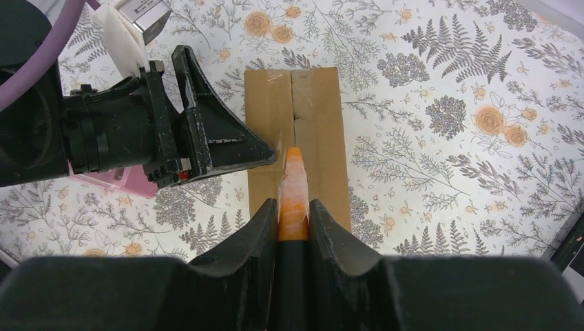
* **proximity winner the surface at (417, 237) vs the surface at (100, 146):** surface at (100, 146)
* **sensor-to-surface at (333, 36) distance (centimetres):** 43
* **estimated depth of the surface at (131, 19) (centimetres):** 23
